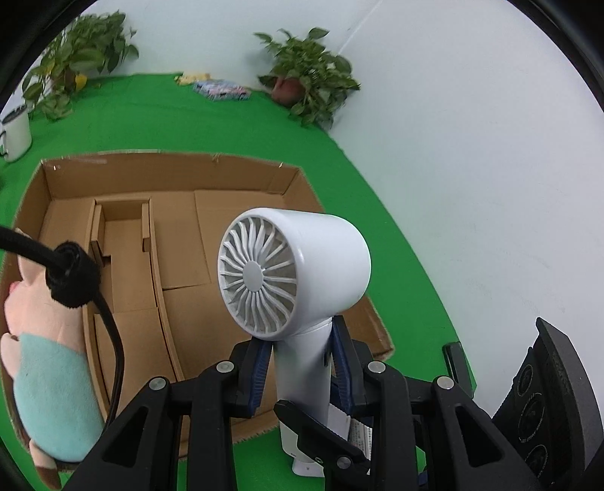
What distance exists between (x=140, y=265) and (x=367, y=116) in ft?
2.598

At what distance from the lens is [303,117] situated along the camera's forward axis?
2.307 feet

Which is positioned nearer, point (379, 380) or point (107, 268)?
point (379, 380)

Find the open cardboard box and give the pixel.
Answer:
(188, 174)

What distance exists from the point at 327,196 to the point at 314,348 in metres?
0.459

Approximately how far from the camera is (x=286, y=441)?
132 mm

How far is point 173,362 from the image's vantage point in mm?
155

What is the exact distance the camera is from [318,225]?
0.311 feet

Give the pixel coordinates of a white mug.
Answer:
[14,130]

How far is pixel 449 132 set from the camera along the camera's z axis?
0.468 metres

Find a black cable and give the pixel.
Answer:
[117, 348]

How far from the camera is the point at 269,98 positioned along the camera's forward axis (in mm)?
759

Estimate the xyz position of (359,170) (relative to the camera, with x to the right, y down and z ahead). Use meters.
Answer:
(0.198, -0.308, 0.732)

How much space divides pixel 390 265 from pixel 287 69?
0.716m

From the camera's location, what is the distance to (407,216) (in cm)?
62.5

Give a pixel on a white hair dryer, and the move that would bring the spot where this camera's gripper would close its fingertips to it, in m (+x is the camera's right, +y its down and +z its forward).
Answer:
[298, 272], offset (-0.001, -0.031, -0.051)

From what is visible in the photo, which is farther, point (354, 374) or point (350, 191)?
point (350, 191)

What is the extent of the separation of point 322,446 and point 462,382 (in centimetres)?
52.0

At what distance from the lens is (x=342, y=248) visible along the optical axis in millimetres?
100

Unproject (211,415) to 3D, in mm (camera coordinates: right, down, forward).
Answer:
(-27, 47, 55)

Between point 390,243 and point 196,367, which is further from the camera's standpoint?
point 390,243
